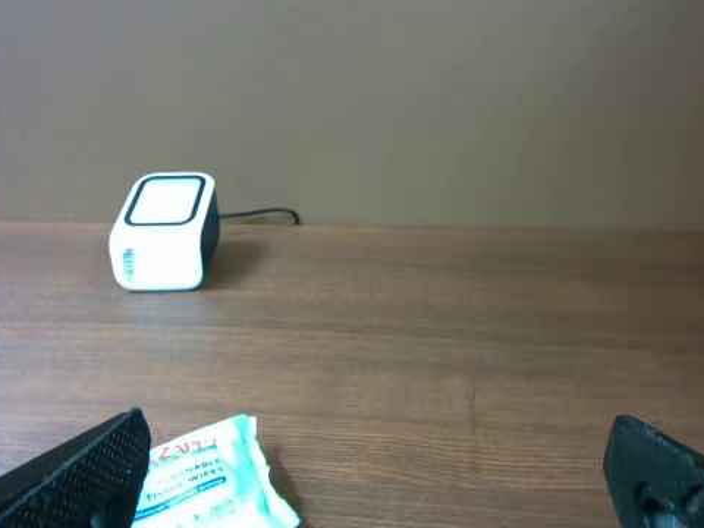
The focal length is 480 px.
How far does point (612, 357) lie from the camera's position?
38.1cm

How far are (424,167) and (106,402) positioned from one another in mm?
421

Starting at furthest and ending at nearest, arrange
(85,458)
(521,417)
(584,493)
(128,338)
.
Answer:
1. (128,338)
2. (521,417)
3. (584,493)
4. (85,458)

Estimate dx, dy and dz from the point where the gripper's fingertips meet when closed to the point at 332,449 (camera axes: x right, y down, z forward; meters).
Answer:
(-0.017, 0.086, 0.215)

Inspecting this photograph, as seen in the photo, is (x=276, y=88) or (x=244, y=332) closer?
(x=244, y=332)

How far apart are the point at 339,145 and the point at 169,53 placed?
219mm

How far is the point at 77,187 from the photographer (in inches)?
25.40

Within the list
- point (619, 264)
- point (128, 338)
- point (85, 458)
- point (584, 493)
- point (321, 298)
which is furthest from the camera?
point (619, 264)

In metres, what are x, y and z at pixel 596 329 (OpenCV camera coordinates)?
(0.221, 0.059, 0.417)

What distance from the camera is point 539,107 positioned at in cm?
54.4

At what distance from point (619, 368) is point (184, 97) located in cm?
54.2

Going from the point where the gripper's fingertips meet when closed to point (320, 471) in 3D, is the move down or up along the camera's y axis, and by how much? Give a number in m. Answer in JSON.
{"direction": "down", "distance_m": 0.094}

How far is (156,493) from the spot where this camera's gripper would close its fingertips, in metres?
0.205

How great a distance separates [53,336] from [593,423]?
1.463 feet

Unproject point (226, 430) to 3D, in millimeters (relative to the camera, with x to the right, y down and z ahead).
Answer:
(-74, 99, 286)

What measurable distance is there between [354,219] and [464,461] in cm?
38.9

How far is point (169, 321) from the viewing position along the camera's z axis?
446mm

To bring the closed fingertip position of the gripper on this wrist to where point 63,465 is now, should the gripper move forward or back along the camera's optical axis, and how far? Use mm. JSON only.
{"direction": "back", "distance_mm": 22}

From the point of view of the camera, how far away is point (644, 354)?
384 mm

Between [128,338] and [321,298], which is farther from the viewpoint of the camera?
[321,298]

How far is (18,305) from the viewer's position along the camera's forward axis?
47.9 cm

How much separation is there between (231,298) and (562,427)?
1.049 ft

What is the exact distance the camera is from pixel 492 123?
1.827 feet

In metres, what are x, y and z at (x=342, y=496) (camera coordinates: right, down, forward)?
(-0.005, 0.136, 0.279)

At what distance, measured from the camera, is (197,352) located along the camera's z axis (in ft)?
1.329

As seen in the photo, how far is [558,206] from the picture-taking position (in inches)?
23.56

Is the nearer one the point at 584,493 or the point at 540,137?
the point at 584,493
